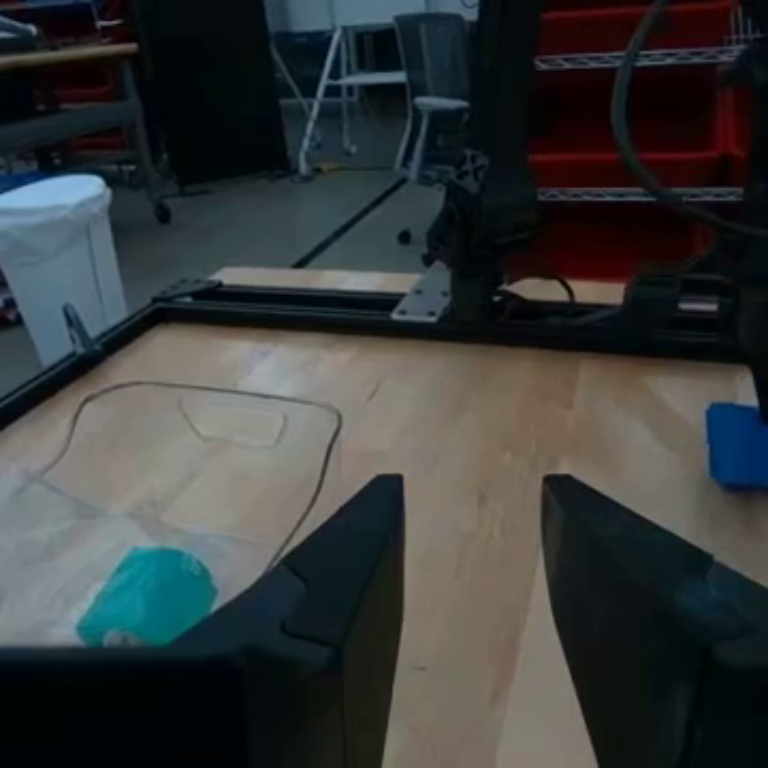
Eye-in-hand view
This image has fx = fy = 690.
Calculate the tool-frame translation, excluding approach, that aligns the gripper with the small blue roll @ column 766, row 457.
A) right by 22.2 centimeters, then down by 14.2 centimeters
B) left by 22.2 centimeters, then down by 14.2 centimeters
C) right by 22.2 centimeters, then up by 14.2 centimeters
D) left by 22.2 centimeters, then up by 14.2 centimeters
A) right by 22.2 centimeters, then down by 14.2 centimeters
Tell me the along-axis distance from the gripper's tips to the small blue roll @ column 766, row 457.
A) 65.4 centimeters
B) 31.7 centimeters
B) 31.7 centimeters
